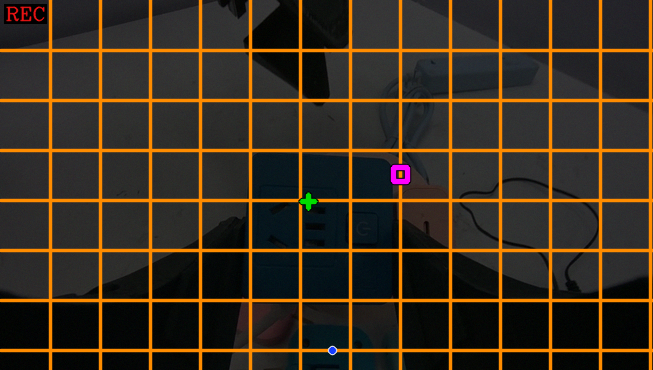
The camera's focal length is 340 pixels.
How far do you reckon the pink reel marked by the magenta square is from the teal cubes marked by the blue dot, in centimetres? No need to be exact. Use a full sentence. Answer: Measured point to point, the pink reel marked by the magenta square and the teal cubes marked by the blue dot are 13 centimetres apart.
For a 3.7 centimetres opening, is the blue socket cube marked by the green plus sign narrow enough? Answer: No
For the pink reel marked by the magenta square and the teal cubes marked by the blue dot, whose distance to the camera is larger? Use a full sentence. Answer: Of the pink reel marked by the magenta square and the teal cubes marked by the blue dot, the one sitting further away is the teal cubes.
